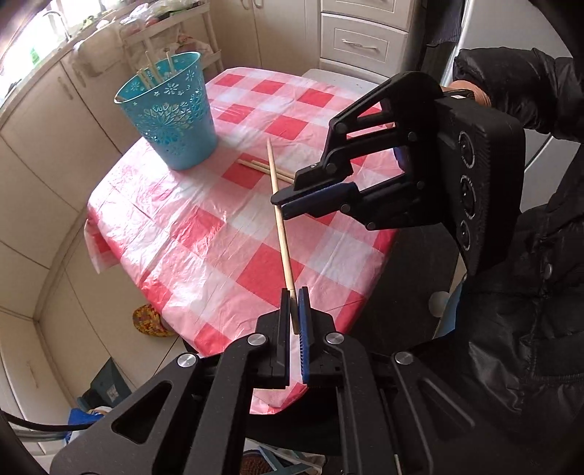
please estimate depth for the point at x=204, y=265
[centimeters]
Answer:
24.9 centimeters
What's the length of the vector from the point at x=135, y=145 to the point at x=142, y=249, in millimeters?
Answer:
261 millimeters
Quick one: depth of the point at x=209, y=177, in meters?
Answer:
0.309 meters
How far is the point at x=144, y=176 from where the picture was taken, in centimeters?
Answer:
32.2 centimeters
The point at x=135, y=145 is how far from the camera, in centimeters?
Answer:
36.2 centimeters
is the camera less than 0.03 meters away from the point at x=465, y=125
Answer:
no
